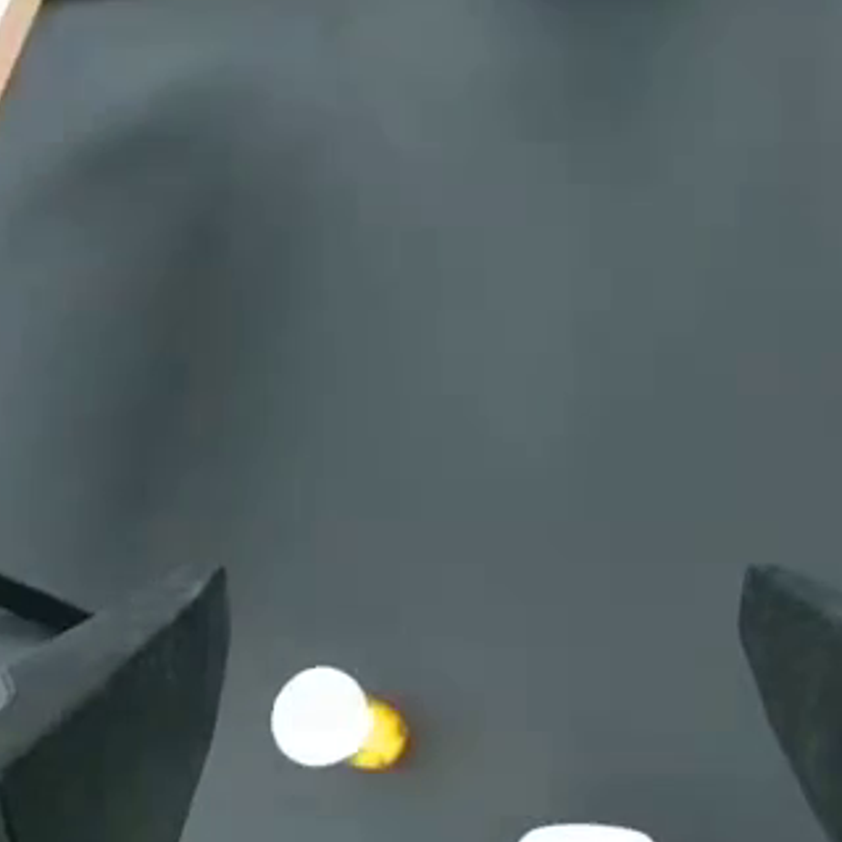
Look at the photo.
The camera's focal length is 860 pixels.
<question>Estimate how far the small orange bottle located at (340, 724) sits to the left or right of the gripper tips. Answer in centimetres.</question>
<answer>3.0 cm left</answer>
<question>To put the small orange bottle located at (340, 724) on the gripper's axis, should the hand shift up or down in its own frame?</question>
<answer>down</answer>
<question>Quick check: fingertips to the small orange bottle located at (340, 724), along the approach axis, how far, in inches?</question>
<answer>4.3 in</answer>
